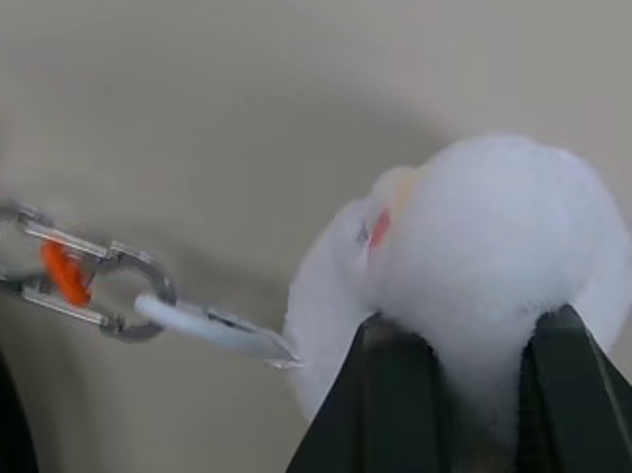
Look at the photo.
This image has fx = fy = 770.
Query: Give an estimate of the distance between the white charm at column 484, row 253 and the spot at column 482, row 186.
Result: The distance is about 0.008 metres.
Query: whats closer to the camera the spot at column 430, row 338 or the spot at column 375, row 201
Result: That would be the spot at column 430, row 338.
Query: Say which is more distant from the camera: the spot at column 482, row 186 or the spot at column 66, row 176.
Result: The spot at column 66, row 176 sits farther back.
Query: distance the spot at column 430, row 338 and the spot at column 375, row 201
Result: I get 0.026 metres.
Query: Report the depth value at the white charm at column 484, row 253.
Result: It's roughly 0.080 metres from the lens.
